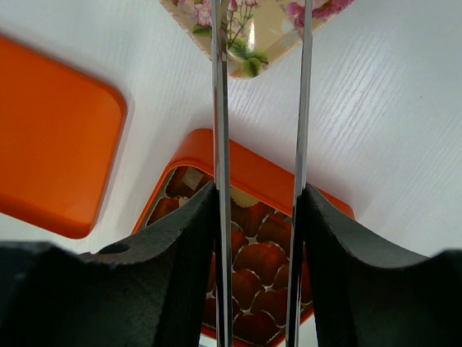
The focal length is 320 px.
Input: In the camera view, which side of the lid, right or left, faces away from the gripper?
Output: left
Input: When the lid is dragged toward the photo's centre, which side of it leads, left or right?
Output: right
